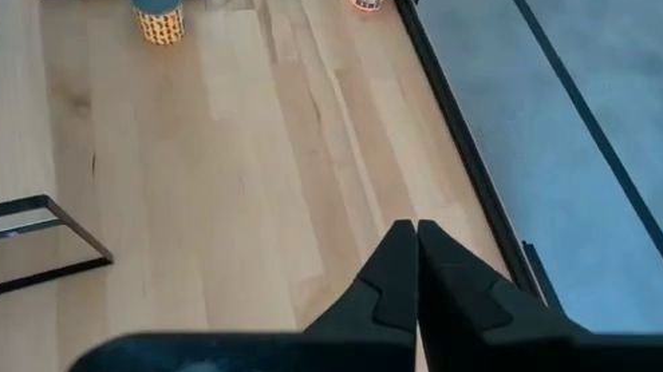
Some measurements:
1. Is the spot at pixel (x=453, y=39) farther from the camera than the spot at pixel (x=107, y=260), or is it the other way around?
spot at pixel (x=453, y=39)
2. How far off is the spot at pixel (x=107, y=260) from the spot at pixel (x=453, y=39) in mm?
1779
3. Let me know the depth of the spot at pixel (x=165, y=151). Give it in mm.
568
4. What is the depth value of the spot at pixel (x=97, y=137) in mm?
562
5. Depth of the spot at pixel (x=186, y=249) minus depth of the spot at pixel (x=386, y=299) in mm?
460
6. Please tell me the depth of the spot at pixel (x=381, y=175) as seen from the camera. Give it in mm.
603
